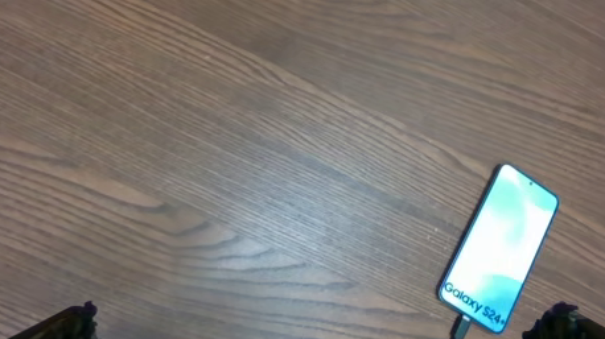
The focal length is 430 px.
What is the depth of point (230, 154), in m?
0.390
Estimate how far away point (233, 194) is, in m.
0.384
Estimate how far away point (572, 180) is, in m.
0.461
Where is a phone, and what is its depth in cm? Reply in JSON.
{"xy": [482, 282], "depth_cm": 41.1}
